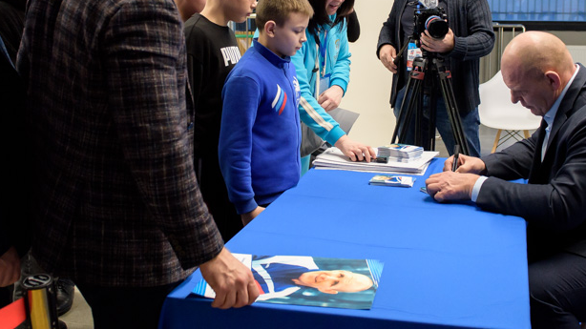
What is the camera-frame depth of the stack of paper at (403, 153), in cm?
253.5
